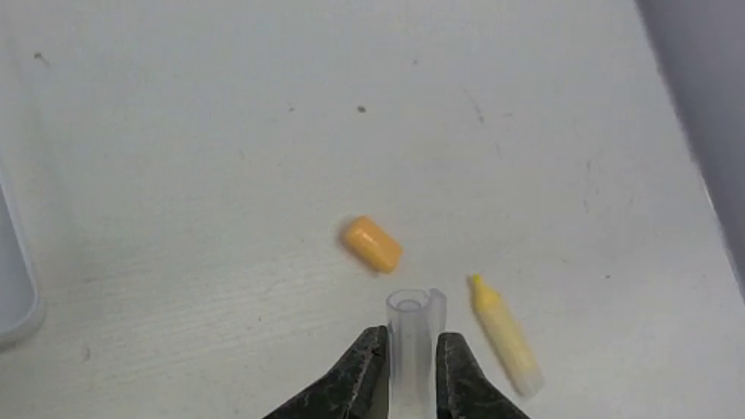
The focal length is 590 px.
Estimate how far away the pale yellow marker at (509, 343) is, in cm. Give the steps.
Actual span ~ 10.5 cm
Edge pixels: (473, 275), (535, 392)
Apparent span = sqrt((535 - 473)**2 + (392 - 275)**2) = 132 px
Distance from the camera = focal length * actual span / apparent span = 590 * 10.5 / 132 = 46.9 cm
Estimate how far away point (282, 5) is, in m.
0.433
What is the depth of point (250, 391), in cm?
36.2
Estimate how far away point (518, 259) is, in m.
0.492
